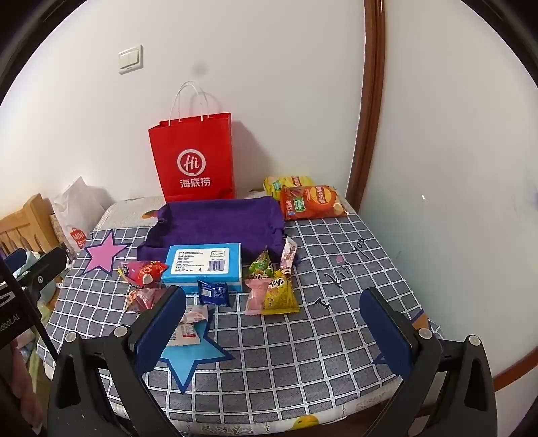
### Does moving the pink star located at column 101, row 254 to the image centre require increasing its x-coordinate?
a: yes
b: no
a

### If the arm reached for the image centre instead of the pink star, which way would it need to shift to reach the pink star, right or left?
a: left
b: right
a

